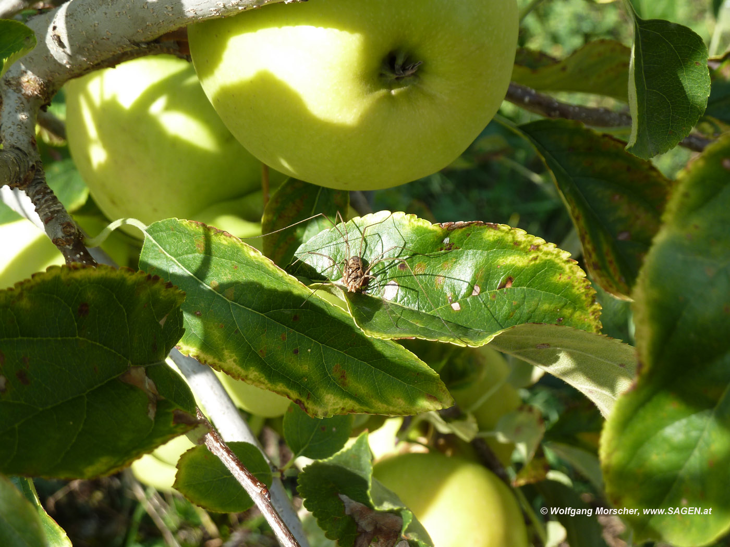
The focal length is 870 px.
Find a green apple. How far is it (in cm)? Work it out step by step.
Pixel: (154, 143)
Endpoints: (65, 87), (260, 211)
Apparent size = sqrt((260 - 65)**2 + (211 - 87)**2) = 231 px
Physical size ~ 6.5 cm
Depth = focal length * physical size / apparent size = 870 * 6.5 / 231 = 24.5 cm
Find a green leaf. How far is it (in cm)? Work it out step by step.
Pixel: (280, 328)
Endpoints: (142, 247), (434, 409)
Apparent size = sqrt((434 - 142)**2 + (409 - 247)**2) = 334 px
Physical size ~ 7.5 cm
Depth = focal length * physical size / apparent size = 870 * 7.5 / 334 = 19.5 cm
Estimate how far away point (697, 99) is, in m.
0.20
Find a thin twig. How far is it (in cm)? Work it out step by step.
Pixel: (582, 113)
Endpoints: (507, 94), (706, 145)
Apparent size = sqrt((706 - 507)**2 + (145 - 94)**2) = 205 px
Physical size ~ 7.0 cm
Depth = focal length * physical size / apparent size = 870 * 7.0 / 205 = 29.7 cm
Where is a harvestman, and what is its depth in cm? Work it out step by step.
Pixel: (359, 268)
Endpoints: (302, 221), (460, 339)
Apparent size = sqrt((460 - 302)**2 + (339 - 221)**2) = 197 px
Physical size ~ 4.8 cm
Depth = focal length * physical size / apparent size = 870 * 4.8 / 197 = 21.2 cm
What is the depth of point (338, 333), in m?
0.20
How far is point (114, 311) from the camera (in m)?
0.17
